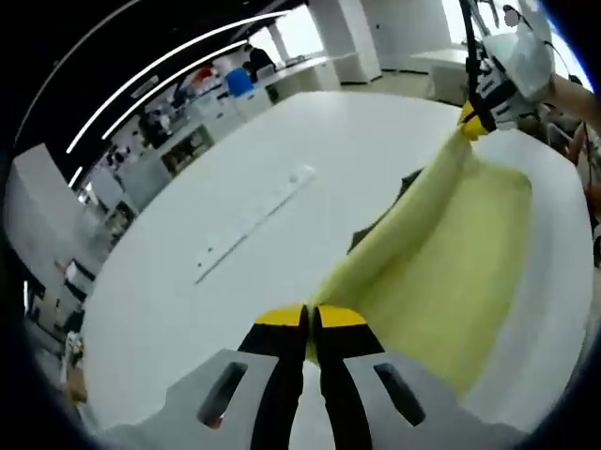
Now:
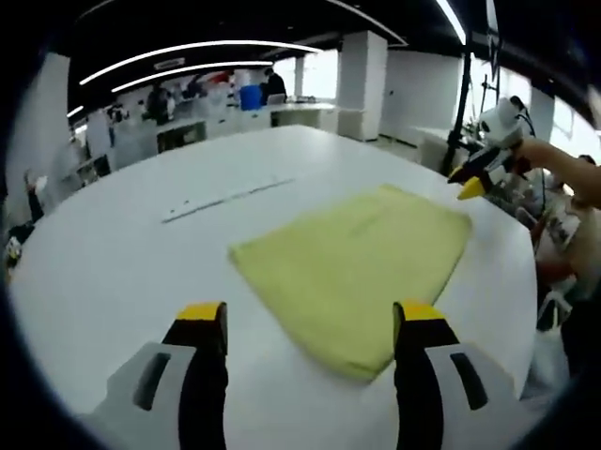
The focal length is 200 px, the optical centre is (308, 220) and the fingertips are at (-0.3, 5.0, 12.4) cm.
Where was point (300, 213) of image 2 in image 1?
[338, 228]
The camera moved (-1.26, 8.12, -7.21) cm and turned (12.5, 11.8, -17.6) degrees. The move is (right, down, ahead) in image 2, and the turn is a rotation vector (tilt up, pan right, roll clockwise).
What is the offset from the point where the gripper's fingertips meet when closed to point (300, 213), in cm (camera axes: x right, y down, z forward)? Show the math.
Same point in image 1: (338, 228)
Lens distortion: small
With the camera's turn undone = (338, 228) rotated by (-12.5, -11.8, 17.6) degrees = (287, 275)
Shift in y = 275 - 213 = 62 px
Pixels from centre = 275 - 220 = 55 px
Depth = (focal length * move down - pixels from centre * move ahead) / shift = (200 * 8.12 - 55 * (-7.21)) / 62 = (1624 - (-396.55)) / 62 = 2020.55 / 62 = 32.6 cm
Right of the camera = (x - centre x) * depth / focal length = (300 - 308) * 32.6 / 200 = -1.3 cm
Down from the camera = (y - centre y) * depth / focal length = (213 - 220) * 32.6 / 200 = -1.1 cm
From the fingertips = (right, down, depth) - fingertips = (-1.3, -1.1, 32.6) - (-0.3, 5.0, 12.4) = (-1.0, -6.1, 20.2) cm
Between the fingers? no
